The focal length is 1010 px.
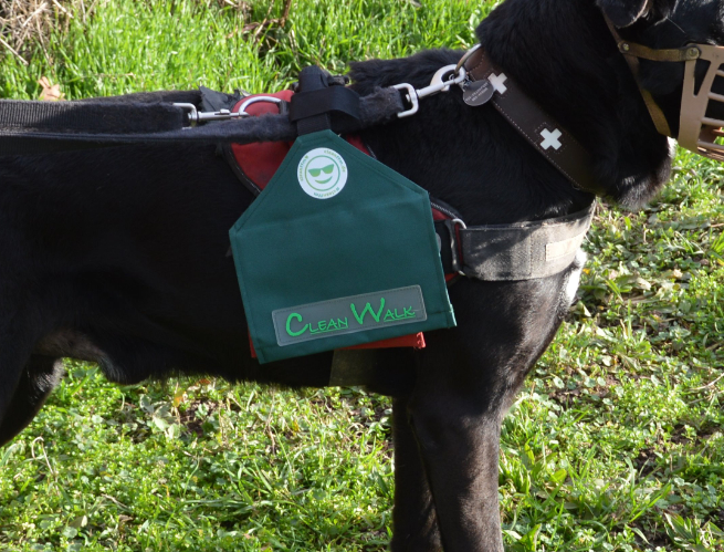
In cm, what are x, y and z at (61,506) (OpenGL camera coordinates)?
(-91, -70, -303)

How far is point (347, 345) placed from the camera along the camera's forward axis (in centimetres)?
217

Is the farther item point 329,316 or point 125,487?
point 125,487

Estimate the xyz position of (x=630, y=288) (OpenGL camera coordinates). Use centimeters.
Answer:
(103, -5, -393)

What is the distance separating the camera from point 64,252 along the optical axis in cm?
216

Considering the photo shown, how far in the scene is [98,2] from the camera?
194 inches

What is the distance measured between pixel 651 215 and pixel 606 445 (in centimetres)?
144

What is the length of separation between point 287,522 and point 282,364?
2.69 ft

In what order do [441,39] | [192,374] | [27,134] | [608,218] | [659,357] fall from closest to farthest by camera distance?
[27,134] → [192,374] → [659,357] → [608,218] → [441,39]

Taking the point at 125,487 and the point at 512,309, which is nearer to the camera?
the point at 512,309

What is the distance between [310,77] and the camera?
223 cm

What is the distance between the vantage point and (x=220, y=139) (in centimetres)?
210

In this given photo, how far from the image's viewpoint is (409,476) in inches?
105

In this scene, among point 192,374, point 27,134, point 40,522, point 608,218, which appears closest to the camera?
point 27,134

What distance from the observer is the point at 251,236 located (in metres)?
2.10

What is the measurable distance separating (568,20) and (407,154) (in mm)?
441

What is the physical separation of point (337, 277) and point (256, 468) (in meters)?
1.22

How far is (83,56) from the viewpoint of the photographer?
4.66m

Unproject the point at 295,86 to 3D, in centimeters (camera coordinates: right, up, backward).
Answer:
(-15, 43, -232)

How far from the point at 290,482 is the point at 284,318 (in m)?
1.13

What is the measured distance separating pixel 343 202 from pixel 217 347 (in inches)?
19.5

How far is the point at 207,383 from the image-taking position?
3584mm

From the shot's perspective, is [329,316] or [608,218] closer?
[329,316]
